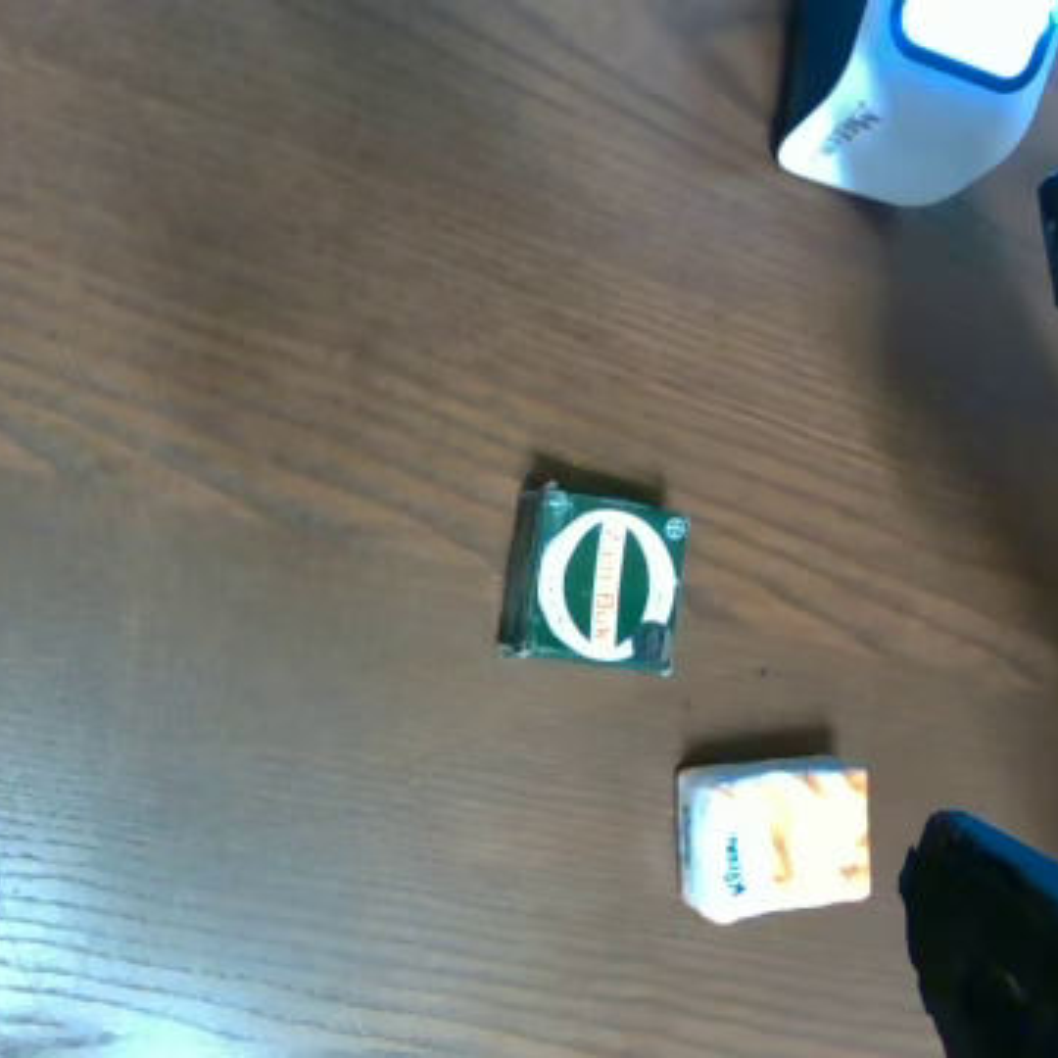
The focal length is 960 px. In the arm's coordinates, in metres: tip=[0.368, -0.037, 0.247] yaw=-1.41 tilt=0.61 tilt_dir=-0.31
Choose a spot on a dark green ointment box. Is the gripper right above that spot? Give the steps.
Dark green ointment box: at (598, 548)
Where the gripper would land: (212, 679)
Gap right in the picture ≈ 0.138 m
Gap up in the picture ≈ 0.050 m
Picture right, in the arm's axes = (cos(yaw), sin(yaw)) = (cos(-1.41), sin(-1.41)) = (0.160, -0.987)
Picture up, in the arm's axes = (-sin(yaw), cos(yaw)) = (0.987, 0.160)
Move = gap right * picture right + gap up * picture up = 0.138 * (0.160, -0.987) + 0.050 * (0.987, 0.160) = (0.071, -0.128) m
Target = tip + move = (0.368, -0.037) + (0.071, -0.128) = (0.439, -0.165) m
Length of the move = sqrt(0.071^2 + (-0.128)^2) = 0.146 m
Lined up (within 0.02 m)? 0.146 >= 0.02, so no
